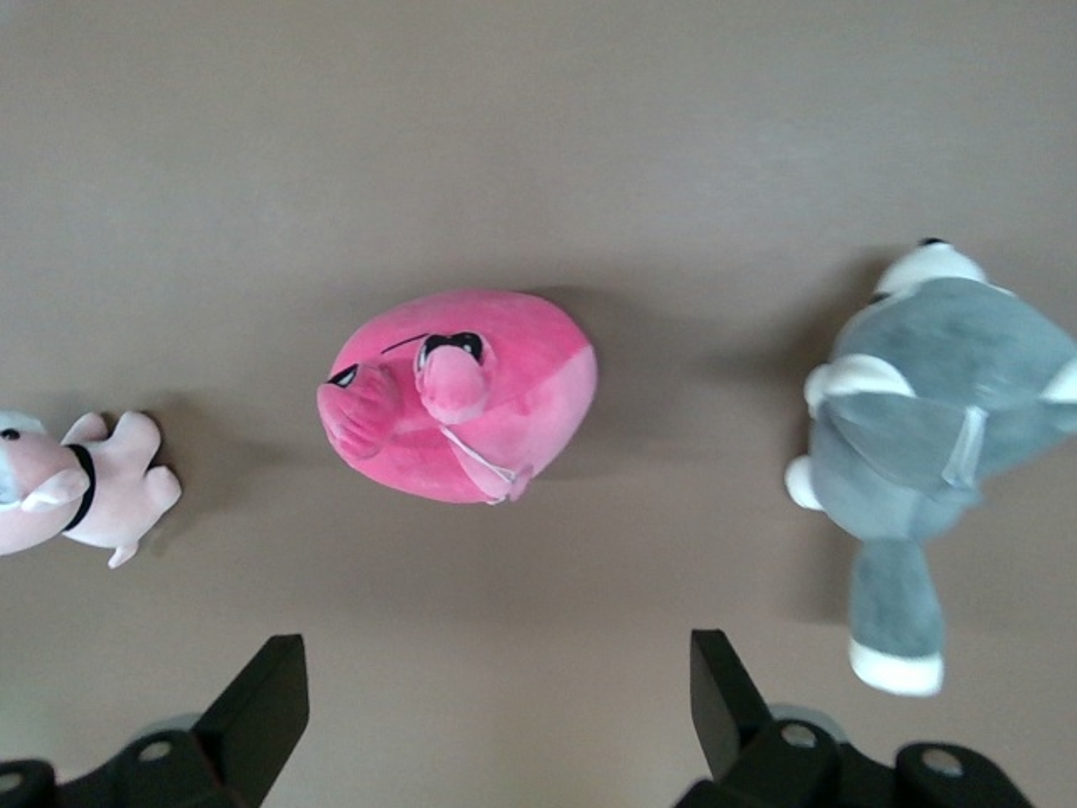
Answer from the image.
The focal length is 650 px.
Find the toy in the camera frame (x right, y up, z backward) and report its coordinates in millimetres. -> -42, -5, -341
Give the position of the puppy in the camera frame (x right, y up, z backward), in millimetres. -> -349, -62, -477
